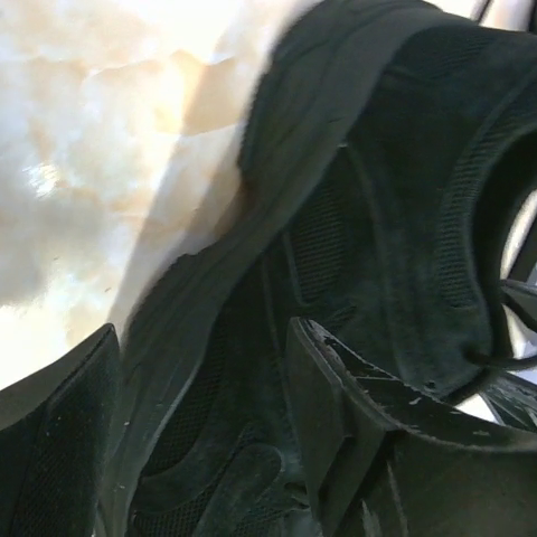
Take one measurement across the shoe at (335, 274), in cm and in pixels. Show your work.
Real size: about 10.7 cm
Edges: (239, 223), (514, 368)
Apparent size = sqrt((514 - 239)^2 + (368 - 223)^2) = 311 px
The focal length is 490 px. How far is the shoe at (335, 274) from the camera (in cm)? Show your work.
Distance from the camera = focal length * real size / apparent size = 490 * 10.7 / 311 = 16.9 cm
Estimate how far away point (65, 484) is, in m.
0.081
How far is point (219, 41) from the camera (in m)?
0.178
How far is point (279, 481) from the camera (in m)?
0.172
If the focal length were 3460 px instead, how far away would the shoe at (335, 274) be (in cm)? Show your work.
Distance from the camera = focal length * real size / apparent size = 3460 * 10.7 / 311 = 119.0 cm
